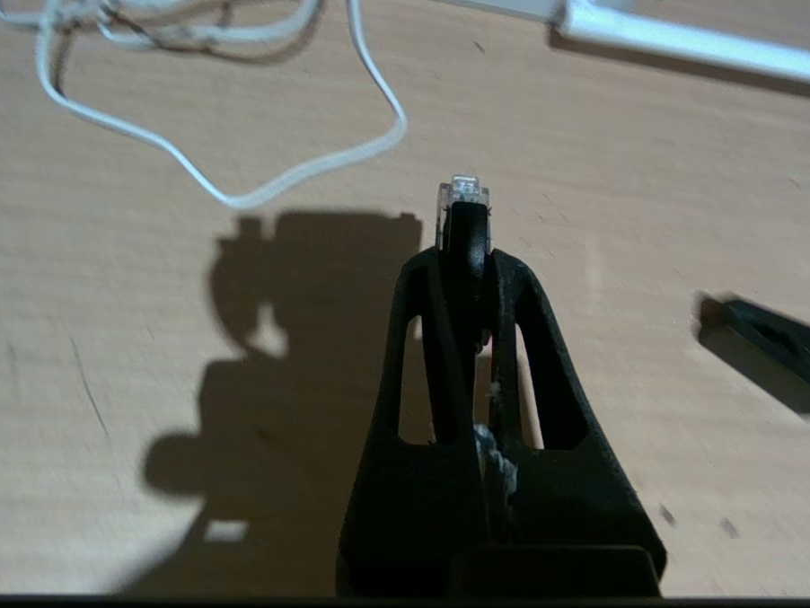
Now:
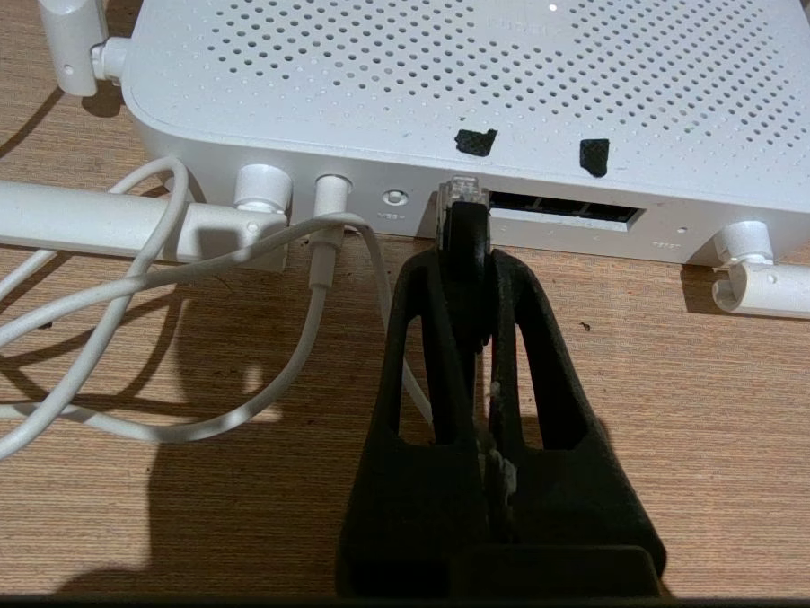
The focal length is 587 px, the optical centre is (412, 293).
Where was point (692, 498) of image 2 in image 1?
[531, 143]
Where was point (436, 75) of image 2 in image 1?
out of view
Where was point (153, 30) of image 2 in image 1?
out of view
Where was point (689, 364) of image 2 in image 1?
[542, 76]
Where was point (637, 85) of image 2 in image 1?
out of view
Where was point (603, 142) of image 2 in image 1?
out of view
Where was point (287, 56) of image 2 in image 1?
out of view
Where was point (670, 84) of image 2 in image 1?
out of view
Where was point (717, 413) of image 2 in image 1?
[555, 103]
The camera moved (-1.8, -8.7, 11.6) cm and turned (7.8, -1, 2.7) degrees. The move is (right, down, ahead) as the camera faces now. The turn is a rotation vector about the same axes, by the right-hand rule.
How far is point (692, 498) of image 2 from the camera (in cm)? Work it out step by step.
In image 1: (531, 143)
Lens distortion: small
Corrected for the turn = (531, 143) rotated by (-7.8, 1, -2.7) degrees = (533, 220)
Parallax in y = 220 - 498 = -278 px
Pixels from centre = 220 - 293 = -73 px
Depth = (focal length * move down - pixels from centre * move ahead) / parallax = (587 * (-8.7) - (-73) * 11.6) / (-278) = (-5106.9 - (-846.8)) / (-278) = -4260.1 / (-278) = 15.3 cm
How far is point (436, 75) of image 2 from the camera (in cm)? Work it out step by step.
In image 1: out of view, so can't triangulate
Depth by eye: about 14.9 cm
